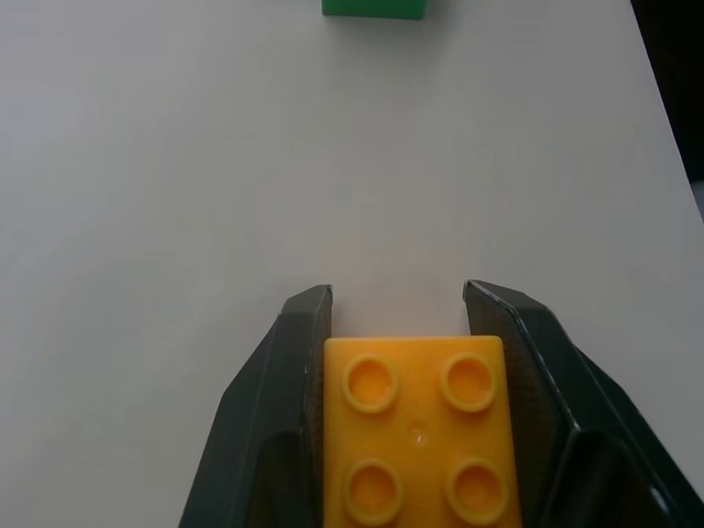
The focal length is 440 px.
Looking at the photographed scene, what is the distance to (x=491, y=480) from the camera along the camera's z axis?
67 mm

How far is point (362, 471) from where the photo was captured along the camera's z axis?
6.7 cm

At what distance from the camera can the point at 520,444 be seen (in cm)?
6.9

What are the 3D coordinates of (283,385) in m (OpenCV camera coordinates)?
(-0.010, 0.018, 0.063)

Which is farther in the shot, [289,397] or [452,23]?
[452,23]

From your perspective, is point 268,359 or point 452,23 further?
point 452,23

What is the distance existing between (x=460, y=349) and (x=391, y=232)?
0.049m

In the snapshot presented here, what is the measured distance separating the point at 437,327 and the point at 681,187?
0.088m

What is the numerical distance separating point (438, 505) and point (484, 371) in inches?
0.88

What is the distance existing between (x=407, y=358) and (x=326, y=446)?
0.020 meters

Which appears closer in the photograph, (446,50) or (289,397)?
(289,397)

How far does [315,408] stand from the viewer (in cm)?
6.6

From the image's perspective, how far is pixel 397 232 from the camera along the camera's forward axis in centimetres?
11.8

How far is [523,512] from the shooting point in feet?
0.221

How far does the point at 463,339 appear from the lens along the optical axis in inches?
2.98

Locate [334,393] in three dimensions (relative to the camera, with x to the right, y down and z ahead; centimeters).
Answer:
(-0.3, 2.1, 7.3)

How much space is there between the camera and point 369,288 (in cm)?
11.2
